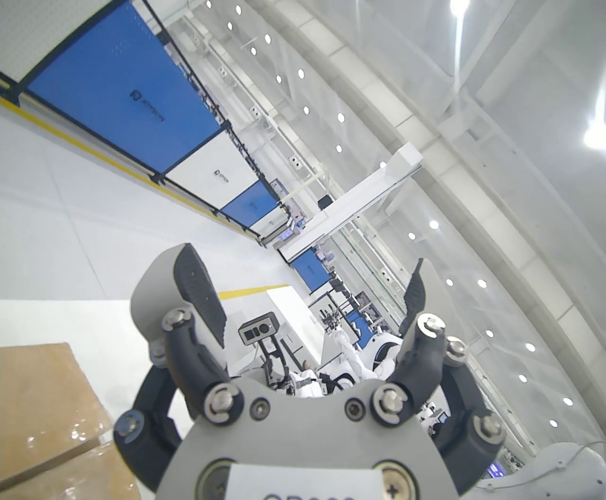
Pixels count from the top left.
Measure the spot at (375, 33) to the spot at (115, 95), straight line. Use feet. Roughly is fine. Write numbers in words.
twenty-nine feet
Can you measure the spot at (519, 414) to the spot at (294, 120)? Use feet. Roughly is fine. Write numbers in words.
fifty feet
Is it more than 60 feet from the camera to the spot at (375, 33)? True or false?
false
Which would the camera see as farther away: the spot at (115, 95) or the spot at (245, 34)?
the spot at (245, 34)
